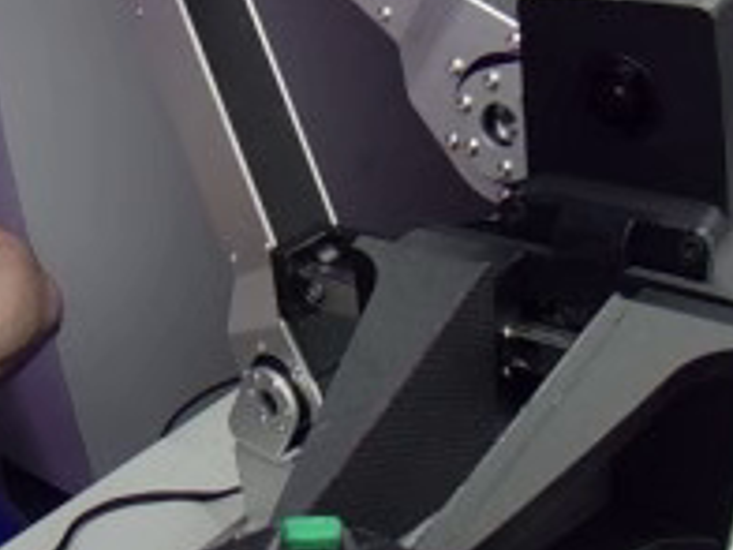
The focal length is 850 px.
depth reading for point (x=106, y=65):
139.9 centimetres
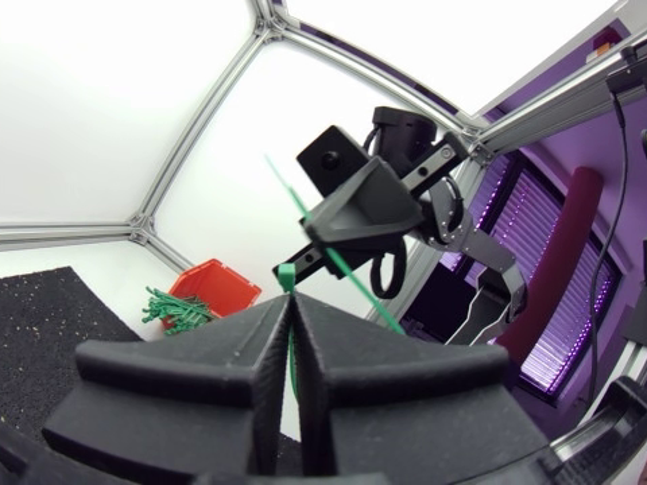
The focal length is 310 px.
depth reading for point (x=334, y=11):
58.4 centimetres
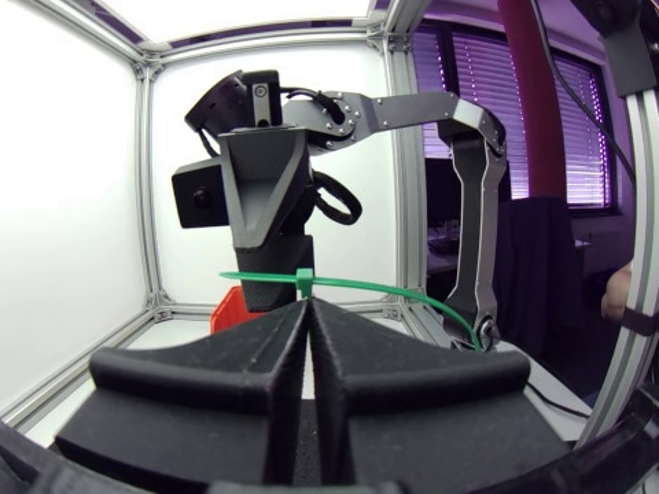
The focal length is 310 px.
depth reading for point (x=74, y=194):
49.9 centimetres
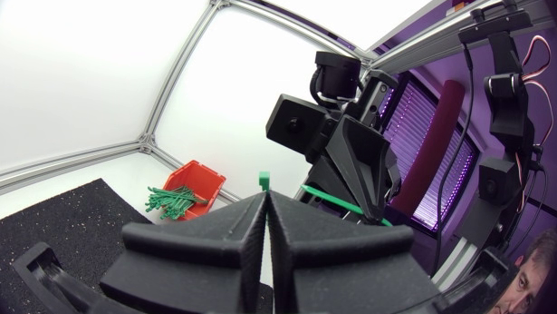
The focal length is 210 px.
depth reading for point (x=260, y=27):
71.7 centimetres
